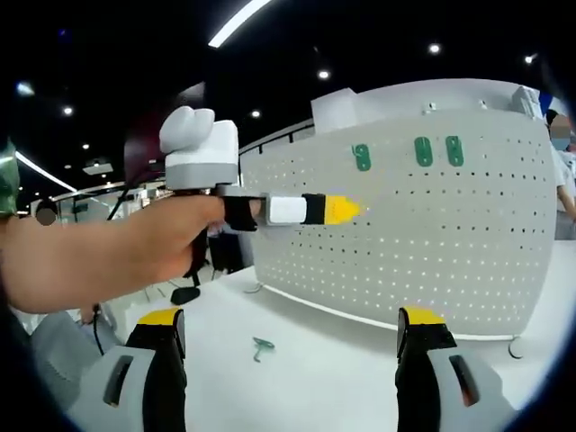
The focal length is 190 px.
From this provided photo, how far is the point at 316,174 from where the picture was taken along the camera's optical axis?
35.3 cm

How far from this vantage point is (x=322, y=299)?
40.0 centimetres

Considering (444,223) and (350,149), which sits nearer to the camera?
(444,223)

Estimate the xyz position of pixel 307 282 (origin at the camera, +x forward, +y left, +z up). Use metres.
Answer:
(0.422, -0.038, -0.137)

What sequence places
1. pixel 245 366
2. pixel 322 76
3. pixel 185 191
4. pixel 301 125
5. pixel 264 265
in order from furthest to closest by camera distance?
pixel 301 125 > pixel 322 76 > pixel 264 265 > pixel 245 366 > pixel 185 191

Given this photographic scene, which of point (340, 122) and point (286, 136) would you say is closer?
point (340, 122)

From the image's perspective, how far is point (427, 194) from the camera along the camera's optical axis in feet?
0.739

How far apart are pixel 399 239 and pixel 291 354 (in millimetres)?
265

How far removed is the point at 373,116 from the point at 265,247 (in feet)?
8.832

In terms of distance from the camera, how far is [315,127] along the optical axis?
2.734 metres

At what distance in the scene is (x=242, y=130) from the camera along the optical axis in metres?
4.040

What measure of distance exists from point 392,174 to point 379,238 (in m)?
0.106

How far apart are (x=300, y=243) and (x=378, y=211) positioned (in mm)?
189

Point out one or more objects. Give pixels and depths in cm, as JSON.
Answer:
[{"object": "mounting plate", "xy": [432, 234], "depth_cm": 22.8}, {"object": "loose green hook", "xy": [262, 347], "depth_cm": 29.4}]

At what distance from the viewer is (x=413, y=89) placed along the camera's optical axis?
5.716 ft

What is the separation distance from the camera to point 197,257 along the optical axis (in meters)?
0.164

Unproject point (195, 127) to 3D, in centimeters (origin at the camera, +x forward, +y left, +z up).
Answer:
(12.4, 7.6, 7.6)

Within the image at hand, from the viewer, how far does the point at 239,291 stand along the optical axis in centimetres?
53.0
